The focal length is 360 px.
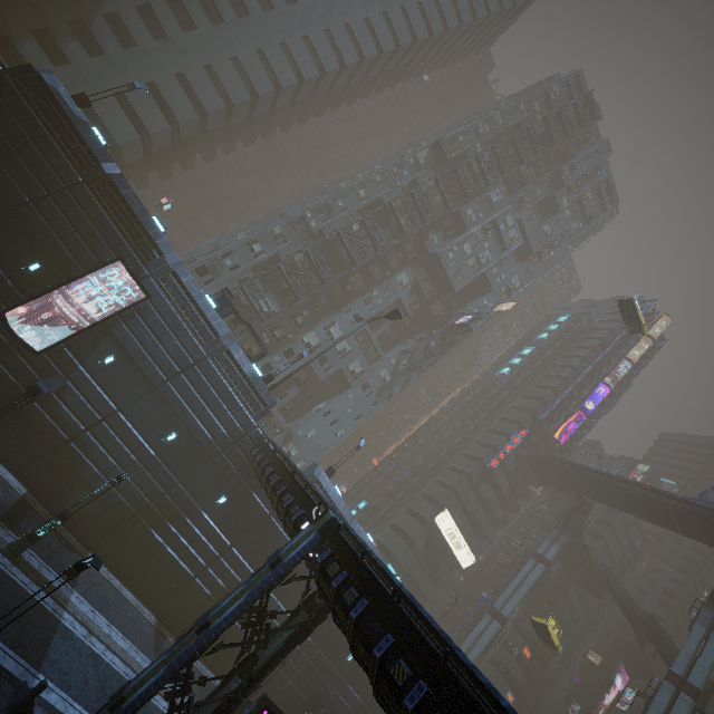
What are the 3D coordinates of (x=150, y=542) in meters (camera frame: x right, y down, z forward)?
(-13.21, 11.85, 22.78)

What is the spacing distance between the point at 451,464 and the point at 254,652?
148ft

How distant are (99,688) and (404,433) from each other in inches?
2605

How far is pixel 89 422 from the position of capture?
2108 cm

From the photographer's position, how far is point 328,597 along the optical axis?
37.6 feet

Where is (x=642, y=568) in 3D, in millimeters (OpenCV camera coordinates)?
(59184, 43896, 74125)

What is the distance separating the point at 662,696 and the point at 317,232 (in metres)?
54.6

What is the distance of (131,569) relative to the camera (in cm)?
2258

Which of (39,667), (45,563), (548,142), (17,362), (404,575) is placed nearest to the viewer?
(39,667)

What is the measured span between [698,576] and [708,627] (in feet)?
206

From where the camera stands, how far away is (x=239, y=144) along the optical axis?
67750 mm

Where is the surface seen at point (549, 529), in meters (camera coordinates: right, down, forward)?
(29.60, 26.51, 54.91)

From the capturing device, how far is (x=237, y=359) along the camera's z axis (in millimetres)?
24984

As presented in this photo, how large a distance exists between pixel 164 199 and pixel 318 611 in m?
36.0

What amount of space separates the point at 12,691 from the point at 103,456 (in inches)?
436

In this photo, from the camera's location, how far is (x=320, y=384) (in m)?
47.4

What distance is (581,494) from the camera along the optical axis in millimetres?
48656

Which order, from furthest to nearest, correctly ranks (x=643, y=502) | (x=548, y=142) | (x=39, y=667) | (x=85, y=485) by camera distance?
(x=548, y=142)
(x=643, y=502)
(x=85, y=485)
(x=39, y=667)

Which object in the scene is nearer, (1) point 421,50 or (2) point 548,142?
(1) point 421,50

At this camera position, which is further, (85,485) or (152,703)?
(85,485)

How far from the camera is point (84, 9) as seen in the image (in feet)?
102

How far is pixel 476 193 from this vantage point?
158 feet

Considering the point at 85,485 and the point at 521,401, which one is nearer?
the point at 85,485
